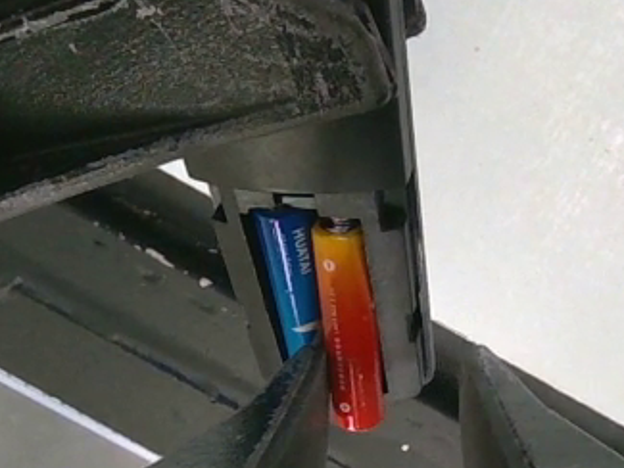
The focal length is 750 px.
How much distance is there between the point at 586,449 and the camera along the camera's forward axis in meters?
0.09

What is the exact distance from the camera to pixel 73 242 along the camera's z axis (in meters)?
0.38

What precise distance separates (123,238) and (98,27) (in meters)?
0.28

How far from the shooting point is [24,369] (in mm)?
424

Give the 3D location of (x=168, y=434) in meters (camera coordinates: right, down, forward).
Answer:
(-0.077, 0.109, 0.414)

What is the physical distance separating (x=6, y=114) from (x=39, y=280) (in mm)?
297

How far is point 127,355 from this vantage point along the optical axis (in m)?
0.40

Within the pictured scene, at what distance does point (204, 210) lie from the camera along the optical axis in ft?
1.18

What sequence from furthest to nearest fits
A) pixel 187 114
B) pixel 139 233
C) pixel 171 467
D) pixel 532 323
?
pixel 139 233, pixel 532 323, pixel 187 114, pixel 171 467

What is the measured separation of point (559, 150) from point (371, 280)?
18.7cm

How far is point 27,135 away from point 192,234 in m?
0.25

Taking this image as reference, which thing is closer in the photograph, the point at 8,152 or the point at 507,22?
the point at 8,152

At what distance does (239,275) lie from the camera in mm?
138

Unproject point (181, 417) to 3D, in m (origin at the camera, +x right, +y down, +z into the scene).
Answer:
(-0.069, 0.098, 0.406)

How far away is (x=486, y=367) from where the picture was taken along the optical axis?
121 millimetres

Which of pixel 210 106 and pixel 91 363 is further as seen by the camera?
pixel 91 363

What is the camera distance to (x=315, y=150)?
0.378ft

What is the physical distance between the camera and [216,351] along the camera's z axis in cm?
38.3

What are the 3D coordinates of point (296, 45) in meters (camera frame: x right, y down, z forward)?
(-0.002, -0.024, 0.097)

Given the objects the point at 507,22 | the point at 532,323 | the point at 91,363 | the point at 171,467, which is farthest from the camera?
the point at 91,363

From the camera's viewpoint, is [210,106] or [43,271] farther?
[43,271]

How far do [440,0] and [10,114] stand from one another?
0.20 metres

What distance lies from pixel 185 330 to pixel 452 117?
174mm
